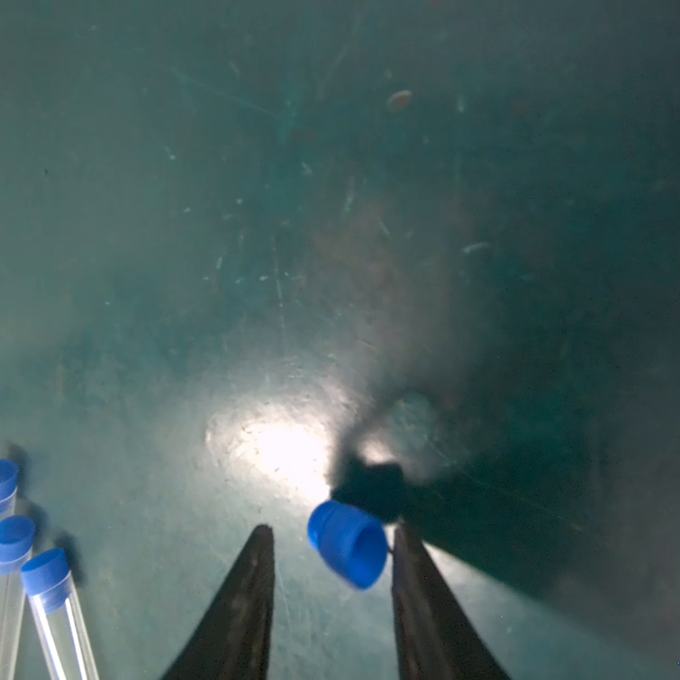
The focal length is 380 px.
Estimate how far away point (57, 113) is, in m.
0.14
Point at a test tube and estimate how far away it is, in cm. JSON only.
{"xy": [46, 577], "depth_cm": 15.9}
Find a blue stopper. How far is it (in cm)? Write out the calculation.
Pixel: (349, 542)
Opposite edges: (330, 566), (367, 514)
Apparent span = √((367 - 330)² + (566 - 514)²) = 64 px
True span ≈ 1.4 cm
Depth = focal length · true span / apparent span = 380 · 1.4 / 64 = 8.3 cm
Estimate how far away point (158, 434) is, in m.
0.14
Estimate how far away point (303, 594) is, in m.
0.12
